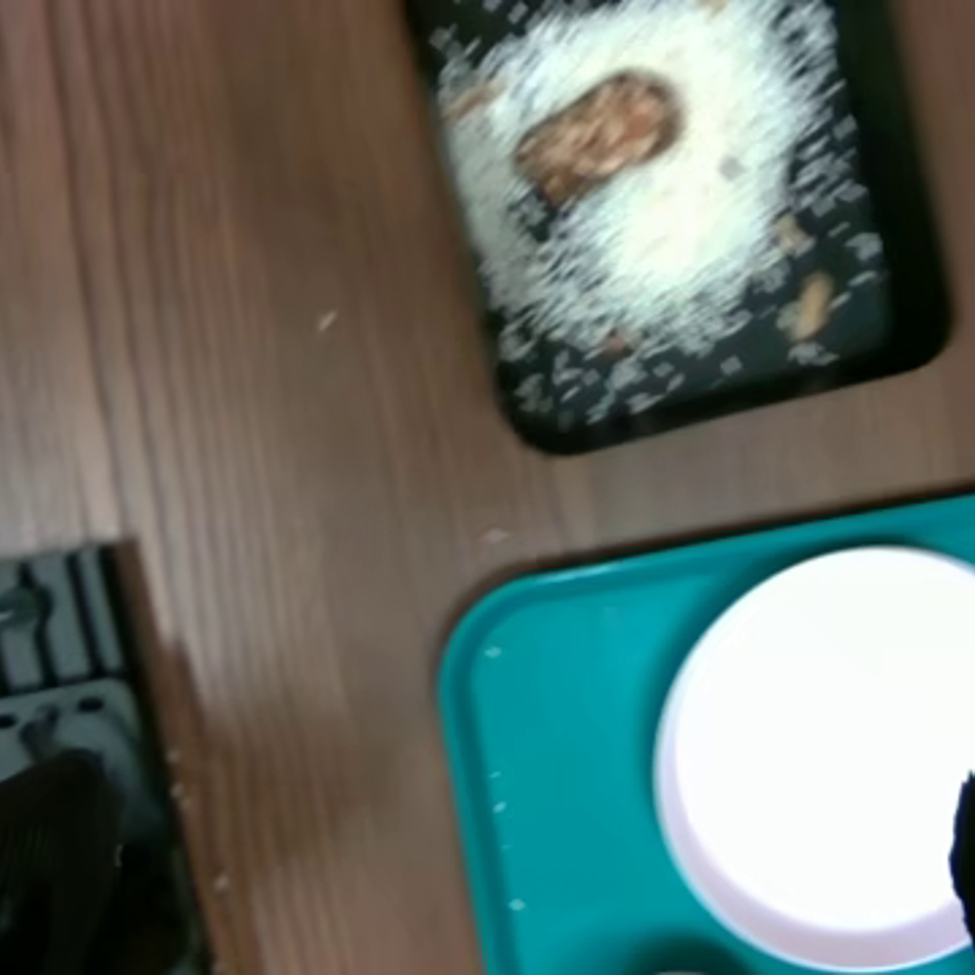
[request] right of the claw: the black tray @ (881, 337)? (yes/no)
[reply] Yes
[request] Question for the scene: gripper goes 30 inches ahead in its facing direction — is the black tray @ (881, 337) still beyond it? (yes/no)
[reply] No
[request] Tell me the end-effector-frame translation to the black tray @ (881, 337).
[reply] Right: 5.9 inches, down: 1.4 inches and forward: 11.9 inches
